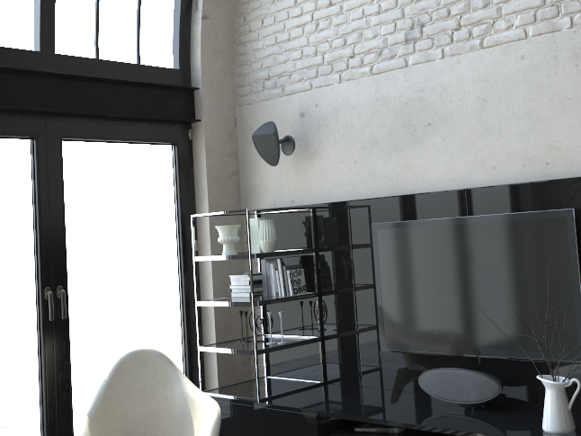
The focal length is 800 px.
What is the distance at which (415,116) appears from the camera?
478 cm

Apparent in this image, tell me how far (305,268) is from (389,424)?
150 cm

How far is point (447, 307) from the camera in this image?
4.48 meters

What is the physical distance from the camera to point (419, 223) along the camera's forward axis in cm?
460

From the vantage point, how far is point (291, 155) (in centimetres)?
555

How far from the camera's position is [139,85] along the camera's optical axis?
5.49 m

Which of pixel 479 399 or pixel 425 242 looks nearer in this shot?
pixel 479 399

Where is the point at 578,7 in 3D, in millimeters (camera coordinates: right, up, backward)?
(1500, 1093, -4009)

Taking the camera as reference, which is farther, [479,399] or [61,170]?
[61,170]

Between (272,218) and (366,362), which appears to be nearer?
(366,362)

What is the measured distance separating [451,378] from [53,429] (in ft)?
7.96

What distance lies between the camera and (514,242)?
164 inches

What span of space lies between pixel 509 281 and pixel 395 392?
1.08 meters

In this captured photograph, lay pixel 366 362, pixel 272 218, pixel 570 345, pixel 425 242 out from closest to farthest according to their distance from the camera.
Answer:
1. pixel 570 345
2. pixel 425 242
3. pixel 366 362
4. pixel 272 218

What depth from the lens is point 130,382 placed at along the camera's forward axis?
4.63m

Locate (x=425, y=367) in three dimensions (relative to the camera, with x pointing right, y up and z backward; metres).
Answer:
(0.79, -0.87, -4.69)

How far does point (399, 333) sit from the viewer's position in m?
4.73

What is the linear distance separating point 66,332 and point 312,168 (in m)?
1.89

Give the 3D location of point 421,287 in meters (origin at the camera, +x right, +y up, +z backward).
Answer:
(0.76, -0.40, -4.61)

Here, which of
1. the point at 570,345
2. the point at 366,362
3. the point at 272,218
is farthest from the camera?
the point at 272,218

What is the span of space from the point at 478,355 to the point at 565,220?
2.97 ft

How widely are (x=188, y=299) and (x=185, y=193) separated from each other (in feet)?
2.47

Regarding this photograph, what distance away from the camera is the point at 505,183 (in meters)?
4.36
